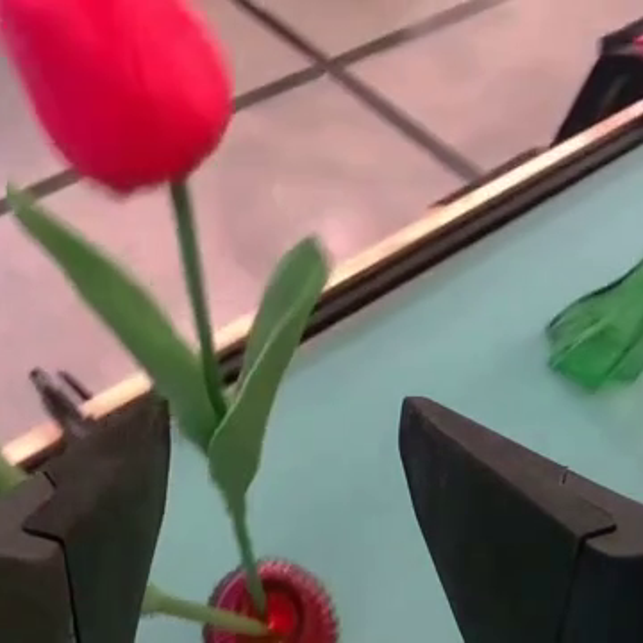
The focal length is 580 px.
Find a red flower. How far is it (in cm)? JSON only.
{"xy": [118, 63], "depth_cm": 9.3}
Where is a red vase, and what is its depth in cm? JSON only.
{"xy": [300, 609], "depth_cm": 24.5}
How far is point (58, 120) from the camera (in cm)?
9.9
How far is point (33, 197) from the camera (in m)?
1.776
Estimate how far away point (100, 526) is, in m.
0.067
